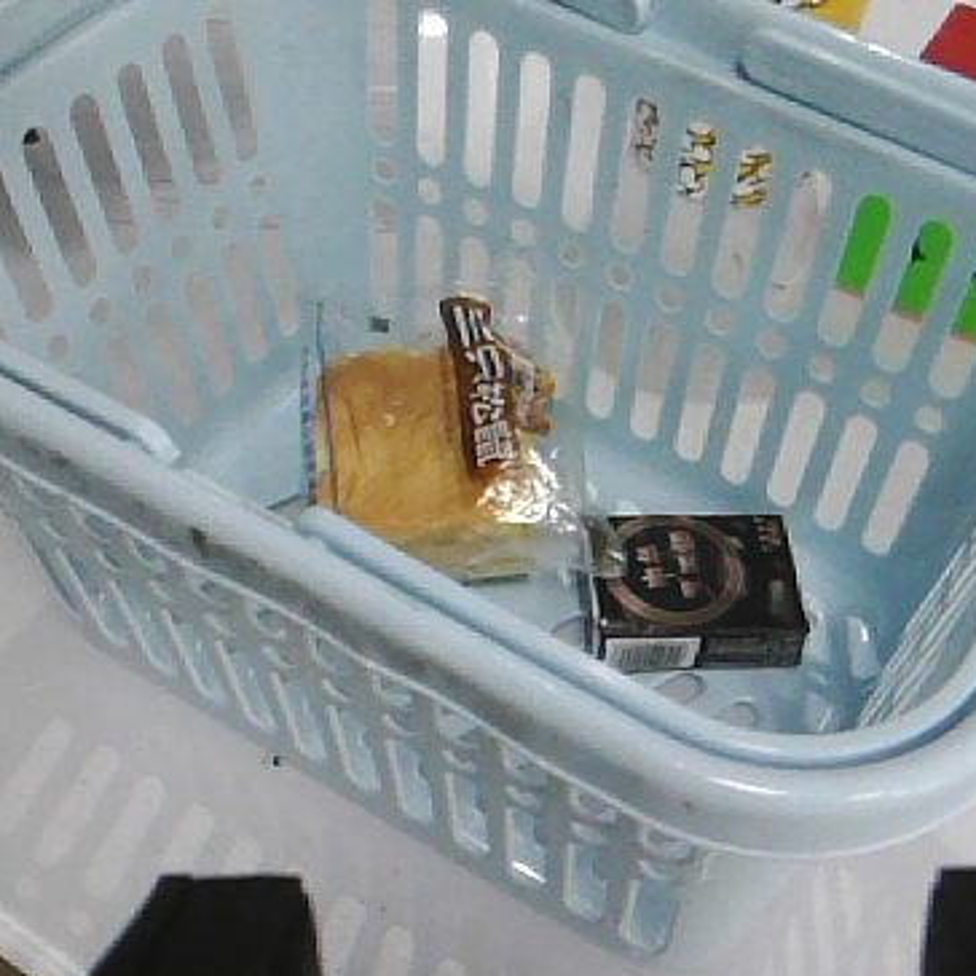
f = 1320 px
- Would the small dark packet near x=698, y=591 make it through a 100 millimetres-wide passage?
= Yes
